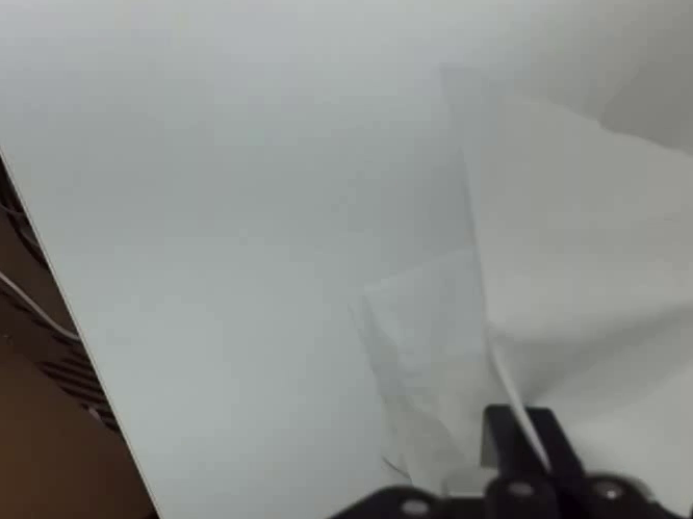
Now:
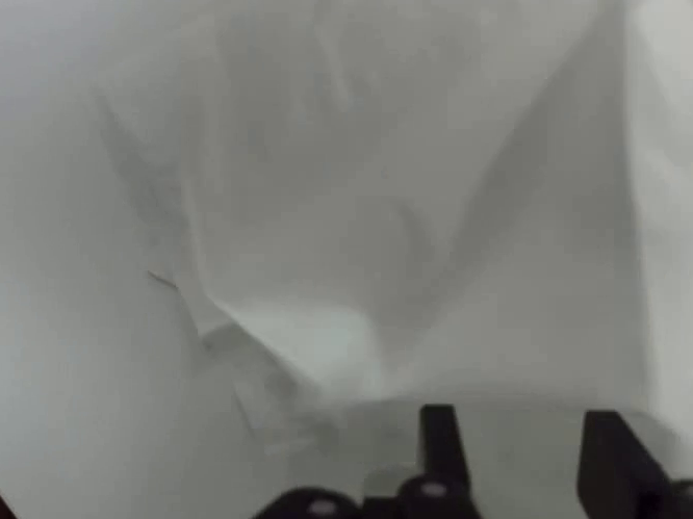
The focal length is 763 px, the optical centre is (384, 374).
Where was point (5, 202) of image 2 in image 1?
[270, 384]
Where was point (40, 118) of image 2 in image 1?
[312, 318]
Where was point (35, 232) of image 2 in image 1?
[290, 412]
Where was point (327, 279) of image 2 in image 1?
hidden
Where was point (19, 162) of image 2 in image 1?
[287, 352]
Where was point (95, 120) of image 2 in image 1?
[359, 324]
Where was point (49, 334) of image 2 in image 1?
[285, 501]
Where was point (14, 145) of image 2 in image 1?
[286, 337]
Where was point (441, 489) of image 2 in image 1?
on the gripper
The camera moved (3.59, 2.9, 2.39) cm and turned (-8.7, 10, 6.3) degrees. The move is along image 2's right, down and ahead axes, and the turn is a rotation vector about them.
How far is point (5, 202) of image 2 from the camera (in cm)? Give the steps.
Same point in image 1: (270, 384)
Lens distortion: small
With the camera's turn undone = (270, 384) rotated by (8.7, -10, -6.3) degrees = (122, 286)
Parallax in x = 122 − 5 = 117 px
Pixels from centre = 122 − 384 = -262 px
Depth = (focal length × move right − pixels from centre × move ahead) / parallax = (763 × 3.59 − (-262) × 2.39) / 117 = (2739.17 − (-626.18)) / 117 = 3365.35 / 117 = 28.8 cm
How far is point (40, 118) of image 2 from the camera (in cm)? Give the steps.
Same point in image 1: (312, 318)
Lens distortion: small
With the camera's turn undone = (312, 318) rotated by (8.7, -10, -6.3) degrees = (158, 212)
Parallax in x = 158 − 40 = 118 px
Pixels from centre = 158 − 384 = -226 px
Depth = (focal length × move right − pixels from centre × move ahead) / parallax = (763 × 3.59 − (-226) × 2.39) / 118 = (2739.17 − (-540.14)) / 118 = 3279.31 / 118 = 27.8 cm
